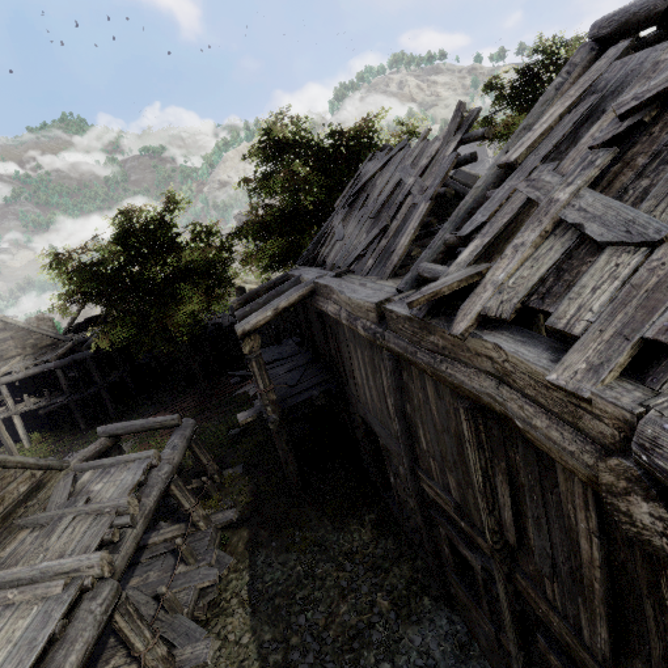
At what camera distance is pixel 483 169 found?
247 ft

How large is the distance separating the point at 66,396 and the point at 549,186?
30786 mm

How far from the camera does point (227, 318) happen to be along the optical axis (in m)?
30.0

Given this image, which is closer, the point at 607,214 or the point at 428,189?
the point at 607,214

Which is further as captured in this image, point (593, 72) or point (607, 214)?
point (593, 72)

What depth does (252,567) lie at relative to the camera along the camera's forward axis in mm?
11261

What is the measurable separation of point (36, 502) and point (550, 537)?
10547 mm

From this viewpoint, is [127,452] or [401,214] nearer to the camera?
[401,214]

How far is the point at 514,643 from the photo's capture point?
548 centimetres

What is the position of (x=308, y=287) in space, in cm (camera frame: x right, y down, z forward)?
(-67, -125, 1115)

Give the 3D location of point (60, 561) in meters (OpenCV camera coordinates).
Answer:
(-4.71, 3.91, 7.29)

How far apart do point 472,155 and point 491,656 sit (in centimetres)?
913

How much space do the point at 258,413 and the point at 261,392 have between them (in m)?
1.04

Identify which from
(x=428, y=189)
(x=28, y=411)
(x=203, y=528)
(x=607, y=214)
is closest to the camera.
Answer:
(x=607, y=214)

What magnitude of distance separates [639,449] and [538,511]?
187cm

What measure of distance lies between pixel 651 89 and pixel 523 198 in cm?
155

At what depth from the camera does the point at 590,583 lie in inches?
140

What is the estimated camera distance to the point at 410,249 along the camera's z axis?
29.2ft

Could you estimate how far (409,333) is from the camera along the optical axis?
19.2 feet

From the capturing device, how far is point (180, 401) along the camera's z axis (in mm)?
26143

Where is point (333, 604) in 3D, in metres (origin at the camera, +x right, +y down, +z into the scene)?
(-0.01, 6.22, 9.72)

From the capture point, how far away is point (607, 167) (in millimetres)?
4374

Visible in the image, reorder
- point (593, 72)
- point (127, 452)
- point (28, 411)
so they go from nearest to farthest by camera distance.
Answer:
point (593, 72) < point (127, 452) < point (28, 411)
